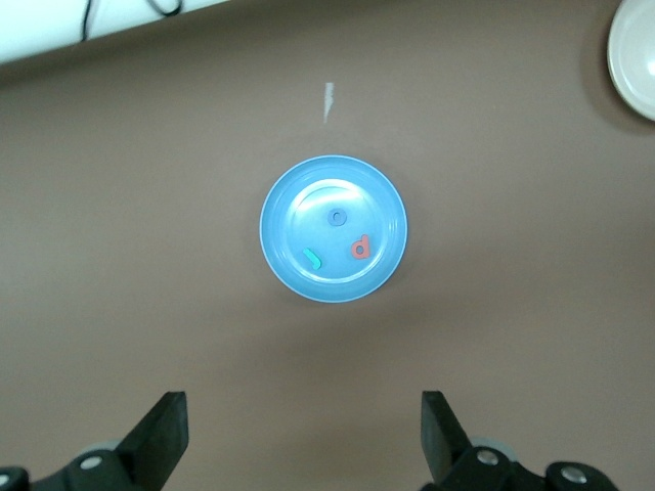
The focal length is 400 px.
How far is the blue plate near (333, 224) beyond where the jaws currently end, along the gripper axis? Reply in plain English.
The along-axis distance from the fingertips to the blue plate near (333, 224) works out to 39.0 cm.
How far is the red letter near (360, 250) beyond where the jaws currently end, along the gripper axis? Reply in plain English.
The along-axis distance from the fingertips to the red letter near (360, 250) works out to 38.9 cm.
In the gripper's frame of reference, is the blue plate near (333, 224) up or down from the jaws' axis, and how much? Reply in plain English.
In the gripper's frame, the vertical correction needed to align with the blue plate near (333, 224) is 6.3 cm up.
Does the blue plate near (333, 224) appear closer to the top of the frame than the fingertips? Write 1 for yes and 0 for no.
1.
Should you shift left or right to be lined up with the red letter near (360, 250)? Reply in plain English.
In this image, the red letter near (360, 250) sits on the gripper's right.
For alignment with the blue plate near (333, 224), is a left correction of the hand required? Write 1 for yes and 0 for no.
0
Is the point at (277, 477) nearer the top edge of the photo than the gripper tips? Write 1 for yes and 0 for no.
0.
